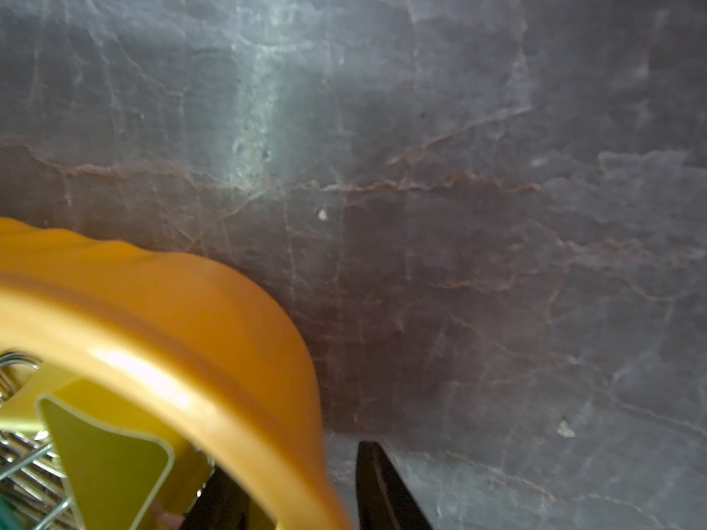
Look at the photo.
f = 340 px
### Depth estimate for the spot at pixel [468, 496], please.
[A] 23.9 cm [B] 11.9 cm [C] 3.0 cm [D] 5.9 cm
B

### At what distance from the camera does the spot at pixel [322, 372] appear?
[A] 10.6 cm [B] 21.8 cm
A

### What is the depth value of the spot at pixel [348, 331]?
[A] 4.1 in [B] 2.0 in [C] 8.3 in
A

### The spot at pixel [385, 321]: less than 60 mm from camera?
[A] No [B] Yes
A

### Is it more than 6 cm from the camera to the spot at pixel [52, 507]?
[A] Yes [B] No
A

